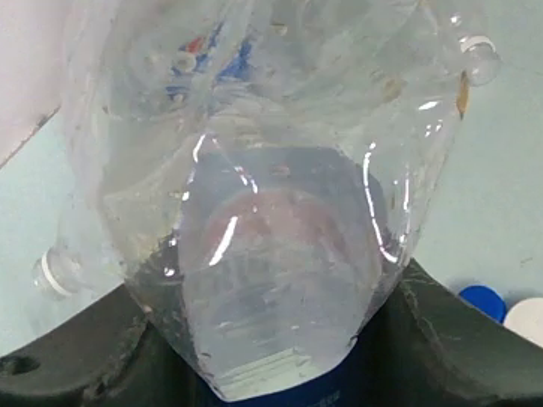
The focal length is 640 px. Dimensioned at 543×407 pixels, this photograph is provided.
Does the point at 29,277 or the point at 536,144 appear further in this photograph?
the point at 29,277

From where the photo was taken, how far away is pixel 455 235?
1.335 ft

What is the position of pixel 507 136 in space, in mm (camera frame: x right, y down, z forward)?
(157, -44, 418)

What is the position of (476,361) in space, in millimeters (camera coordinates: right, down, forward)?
(24, 18, 75)

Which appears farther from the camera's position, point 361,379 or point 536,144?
point 536,144

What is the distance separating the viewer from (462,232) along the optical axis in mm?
405

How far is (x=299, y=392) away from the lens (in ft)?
0.321

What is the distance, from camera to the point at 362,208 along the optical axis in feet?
0.296

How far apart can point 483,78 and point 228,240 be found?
0.379 meters

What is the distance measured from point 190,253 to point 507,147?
37.4 centimetres

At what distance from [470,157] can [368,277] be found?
35.3 centimetres

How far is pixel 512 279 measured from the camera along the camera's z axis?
1.242 ft

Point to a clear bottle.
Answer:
[271, 102]

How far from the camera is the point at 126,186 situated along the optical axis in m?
0.082

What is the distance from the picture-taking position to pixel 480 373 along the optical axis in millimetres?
70

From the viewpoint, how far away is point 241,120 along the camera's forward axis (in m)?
0.083

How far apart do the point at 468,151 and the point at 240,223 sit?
371mm

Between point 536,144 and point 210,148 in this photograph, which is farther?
point 536,144
